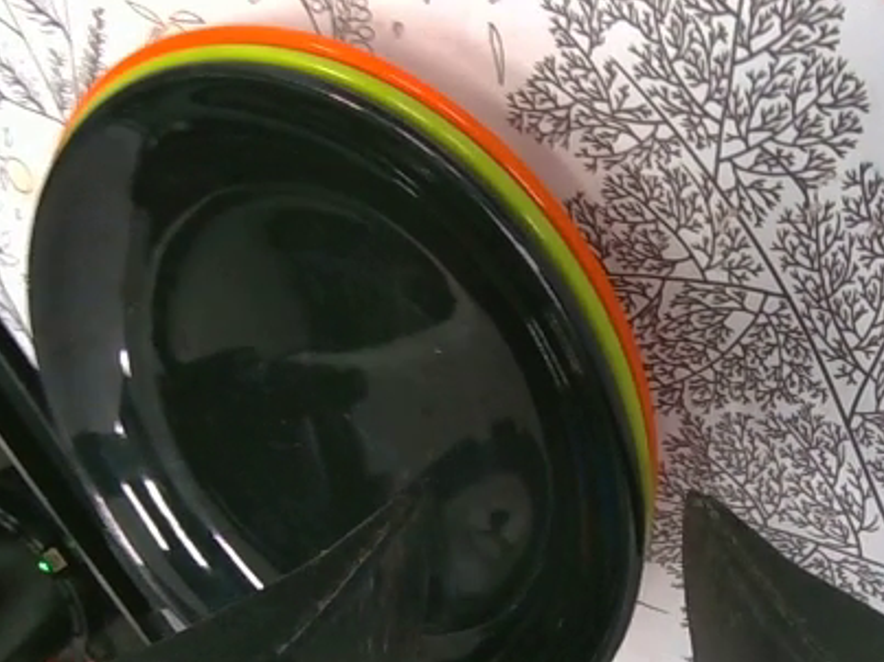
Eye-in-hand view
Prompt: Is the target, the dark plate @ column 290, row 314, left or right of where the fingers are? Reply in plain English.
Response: The side of the gripper that the dark plate @ column 290, row 314 is on is the left.

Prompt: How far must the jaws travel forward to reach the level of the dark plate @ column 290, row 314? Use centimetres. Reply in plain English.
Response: Counting only the direction the gripper points, the dark plate @ column 290, row 314 is ahead of the jaw tips by 4.3 centimetres.

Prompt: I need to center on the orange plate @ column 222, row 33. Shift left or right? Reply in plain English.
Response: Relative to my fingers, the orange plate @ column 222, row 33 is on my left.

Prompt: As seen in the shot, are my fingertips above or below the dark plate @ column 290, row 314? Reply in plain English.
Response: In the shot, the fingertips are below the dark plate @ column 290, row 314.

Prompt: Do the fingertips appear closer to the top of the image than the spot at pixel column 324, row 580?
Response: Yes.

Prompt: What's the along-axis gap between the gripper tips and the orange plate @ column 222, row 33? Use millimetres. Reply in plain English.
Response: Moving straight along its axis, the tool tip reaches the level of the orange plate @ column 222, row 33 after 63 millimetres.

